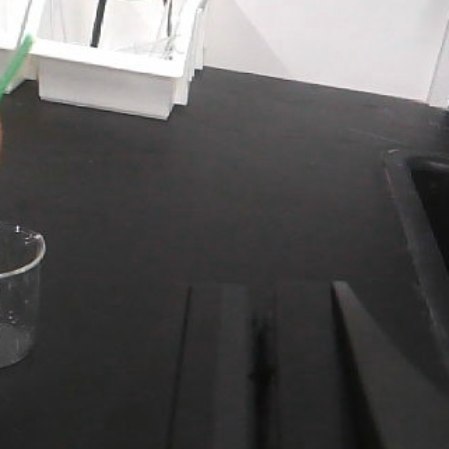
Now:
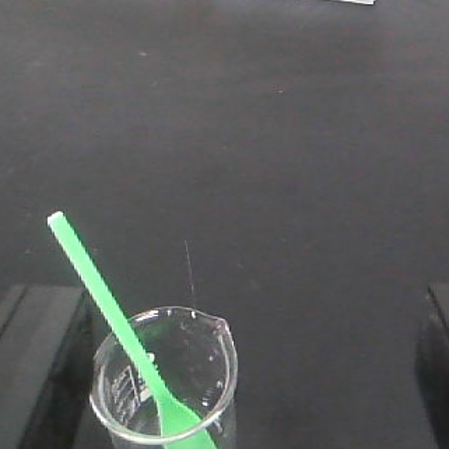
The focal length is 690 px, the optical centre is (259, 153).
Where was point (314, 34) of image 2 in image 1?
[119, 132]
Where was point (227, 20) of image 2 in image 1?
[50, 119]
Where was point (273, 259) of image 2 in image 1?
[77, 249]
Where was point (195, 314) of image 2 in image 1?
[19, 230]
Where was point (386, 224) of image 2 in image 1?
[164, 234]
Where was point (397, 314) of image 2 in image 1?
[167, 277]
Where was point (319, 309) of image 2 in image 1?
[109, 275]
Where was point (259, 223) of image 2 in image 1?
[67, 230]
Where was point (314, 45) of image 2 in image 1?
[118, 138]
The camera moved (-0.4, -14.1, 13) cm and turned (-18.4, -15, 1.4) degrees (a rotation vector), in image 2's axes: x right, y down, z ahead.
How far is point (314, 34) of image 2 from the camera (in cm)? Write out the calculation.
Match in image 1: (119, 132)
Lens distortion: small
With the camera's turn undone = (119, 132) rotated by (18.4, 15, -1.4) degrees = (297, -97)
Shift in y = -97 − 34 = -131 px
Pixels from centre = -97 − 153 = -250 px
Depth = (focal length × move down − pixels from centre × move ahead) ÷ shift = (690 × (-14.1) − (-250) × 13) ÷ (-131) = (-9729 − (-3250)) ÷ (-131) = -6479 ÷ (-131) = 49.5 cm
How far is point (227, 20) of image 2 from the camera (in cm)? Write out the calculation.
Match in image 1: (50, 119)
Lens distortion: small
With the camera's turn undone = (50, 119) rotated by (18.4, 15, -1.4) degrees = (227, -106)
Shift in y = -106 − 20 = -126 px
Pixels from centre = -106 − 153 = -259 px
Depth = (focal length × move down − pixels from centre × move ahead) ÷ shift = (690 × (-14.1) − (-259) × 13) ÷ (-126) = (-9729 − (-3367)) ÷ (-126) = -6362 ÷ (-126) = 50.5 cm
